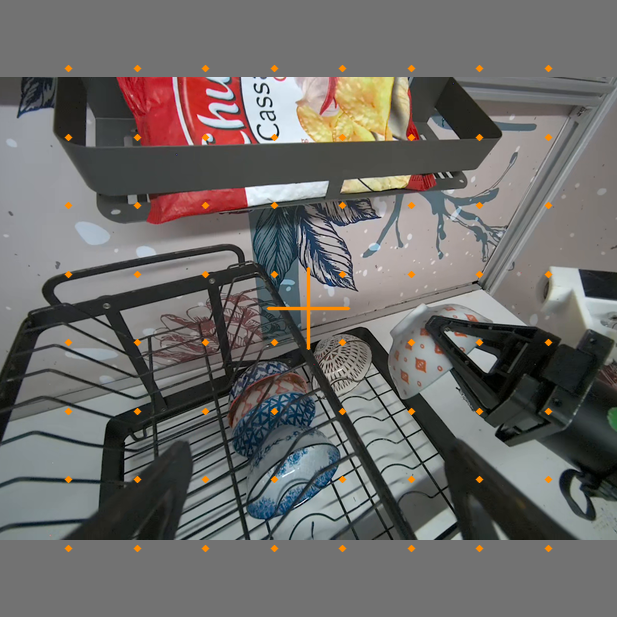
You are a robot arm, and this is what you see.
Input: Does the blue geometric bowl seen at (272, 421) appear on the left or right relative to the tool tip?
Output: Left.
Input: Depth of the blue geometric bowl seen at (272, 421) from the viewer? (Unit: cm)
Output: 31.2 cm.
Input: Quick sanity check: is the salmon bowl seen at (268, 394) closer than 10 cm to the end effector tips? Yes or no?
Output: No.
